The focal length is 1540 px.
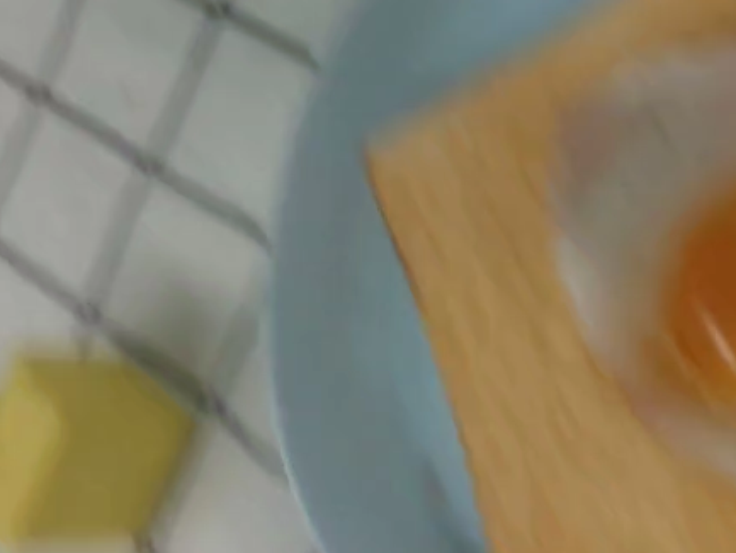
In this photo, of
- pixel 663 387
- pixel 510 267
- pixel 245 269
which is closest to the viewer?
pixel 663 387

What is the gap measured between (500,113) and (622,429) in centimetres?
5.9

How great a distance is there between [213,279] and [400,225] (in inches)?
2.89

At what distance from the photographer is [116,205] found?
14.31 inches

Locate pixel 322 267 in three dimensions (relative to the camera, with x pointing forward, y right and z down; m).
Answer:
(0.298, -0.009, -0.002)

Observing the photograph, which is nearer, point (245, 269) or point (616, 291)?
point (616, 291)

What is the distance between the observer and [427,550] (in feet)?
0.935

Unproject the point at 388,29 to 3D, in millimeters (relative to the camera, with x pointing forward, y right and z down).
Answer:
(290, 4, -46)

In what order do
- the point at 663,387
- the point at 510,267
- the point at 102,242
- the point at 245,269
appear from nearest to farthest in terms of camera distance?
the point at 663,387
the point at 510,267
the point at 245,269
the point at 102,242

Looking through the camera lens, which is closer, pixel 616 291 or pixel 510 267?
pixel 616 291

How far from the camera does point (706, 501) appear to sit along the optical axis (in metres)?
0.230

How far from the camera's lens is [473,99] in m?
0.265

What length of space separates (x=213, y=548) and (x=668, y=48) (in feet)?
0.508

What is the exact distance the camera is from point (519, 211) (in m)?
0.259

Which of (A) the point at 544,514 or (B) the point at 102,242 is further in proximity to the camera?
(B) the point at 102,242

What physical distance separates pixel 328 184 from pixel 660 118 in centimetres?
8.2

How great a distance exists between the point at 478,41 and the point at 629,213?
0.213 feet

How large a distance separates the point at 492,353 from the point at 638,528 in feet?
0.135

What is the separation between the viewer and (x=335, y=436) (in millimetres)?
295

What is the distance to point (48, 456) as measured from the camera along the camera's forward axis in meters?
0.316

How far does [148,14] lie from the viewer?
36.2 centimetres

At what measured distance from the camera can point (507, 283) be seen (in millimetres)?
260

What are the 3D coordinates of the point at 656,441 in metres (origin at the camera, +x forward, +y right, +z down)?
(0.235, 0.045, 0.026)
